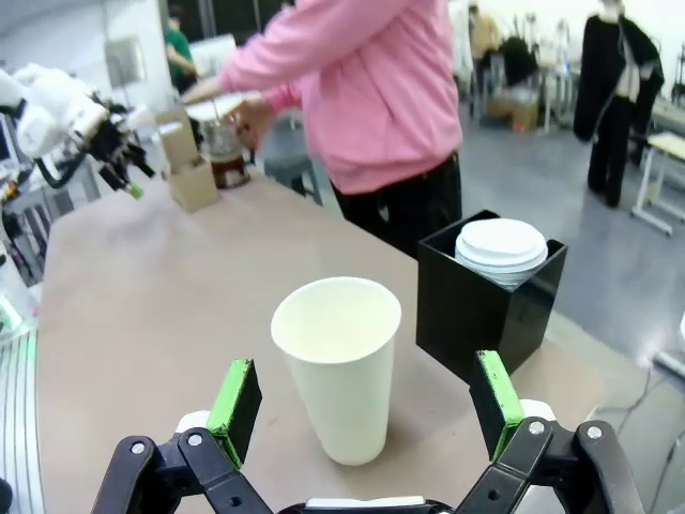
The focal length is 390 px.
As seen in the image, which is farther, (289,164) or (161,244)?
(289,164)

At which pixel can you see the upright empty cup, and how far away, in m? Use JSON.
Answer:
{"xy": [337, 364], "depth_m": 0.230}

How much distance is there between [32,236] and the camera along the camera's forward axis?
194.9 centimetres

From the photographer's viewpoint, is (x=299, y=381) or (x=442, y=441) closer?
(x=299, y=381)

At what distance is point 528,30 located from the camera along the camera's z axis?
4152 millimetres

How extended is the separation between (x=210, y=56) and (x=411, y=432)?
533.9 cm

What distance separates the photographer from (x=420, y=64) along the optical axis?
2.106 feet

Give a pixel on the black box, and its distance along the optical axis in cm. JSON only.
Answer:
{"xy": [471, 306], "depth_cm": 34.4}

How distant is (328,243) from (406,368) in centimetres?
29.7

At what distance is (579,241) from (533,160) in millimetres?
1500

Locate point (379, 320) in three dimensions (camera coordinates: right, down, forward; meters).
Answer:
(0.028, 0.042, 0.295)

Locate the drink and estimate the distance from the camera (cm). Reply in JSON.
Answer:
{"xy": [226, 162], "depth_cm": 90.1}

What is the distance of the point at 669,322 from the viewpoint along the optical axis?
143.1 cm

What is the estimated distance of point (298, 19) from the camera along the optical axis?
578 millimetres

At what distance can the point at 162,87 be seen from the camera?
5.39 meters

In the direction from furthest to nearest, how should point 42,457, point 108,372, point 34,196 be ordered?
point 34,196 > point 108,372 > point 42,457

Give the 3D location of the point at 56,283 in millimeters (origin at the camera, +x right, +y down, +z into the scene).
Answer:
(-591, 35, 650)

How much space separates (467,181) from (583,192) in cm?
99.2

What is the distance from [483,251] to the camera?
13.32 inches

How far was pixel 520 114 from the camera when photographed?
4.14 meters
